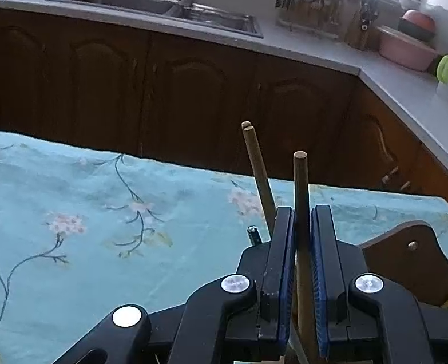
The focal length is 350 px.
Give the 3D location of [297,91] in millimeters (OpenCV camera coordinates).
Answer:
(246, -308, 1157)

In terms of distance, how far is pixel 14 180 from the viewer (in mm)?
401

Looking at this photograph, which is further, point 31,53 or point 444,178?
point 31,53

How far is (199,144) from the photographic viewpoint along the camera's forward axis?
1.282 m

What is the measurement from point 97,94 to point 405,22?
1.345 meters

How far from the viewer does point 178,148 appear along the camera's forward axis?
4.238 feet

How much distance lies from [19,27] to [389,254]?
4.273 feet

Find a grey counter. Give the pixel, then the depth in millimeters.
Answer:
[316, 49], 1186 millimeters

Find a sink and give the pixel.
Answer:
[162,6]

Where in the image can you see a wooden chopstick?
(300, 186)

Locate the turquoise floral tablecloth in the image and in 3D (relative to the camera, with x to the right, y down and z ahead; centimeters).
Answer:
(47,238), at (-19.4, 6.6, 34.9)

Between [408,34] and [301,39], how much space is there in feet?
1.779

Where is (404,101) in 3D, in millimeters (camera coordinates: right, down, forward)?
(501, -218, 874)

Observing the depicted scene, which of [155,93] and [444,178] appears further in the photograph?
[155,93]

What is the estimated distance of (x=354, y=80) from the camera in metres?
1.123

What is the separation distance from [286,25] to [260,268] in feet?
4.994

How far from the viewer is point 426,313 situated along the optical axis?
0.070 meters

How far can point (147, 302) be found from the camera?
0.321 metres

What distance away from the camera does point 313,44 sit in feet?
4.067

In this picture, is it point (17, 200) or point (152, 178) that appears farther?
point (152, 178)

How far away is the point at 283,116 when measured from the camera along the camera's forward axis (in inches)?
47.85
